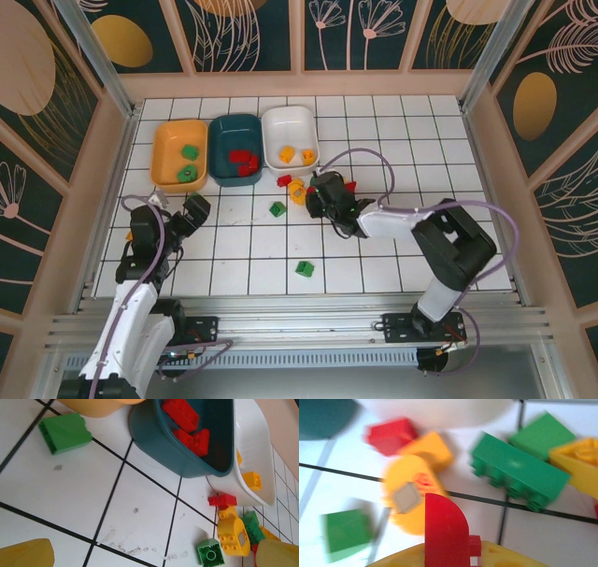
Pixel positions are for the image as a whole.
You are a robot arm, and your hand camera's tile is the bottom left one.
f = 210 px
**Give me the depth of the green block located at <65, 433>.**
About 19.3 centimeters.

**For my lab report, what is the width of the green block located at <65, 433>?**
Best guess: 4.1 centimeters.

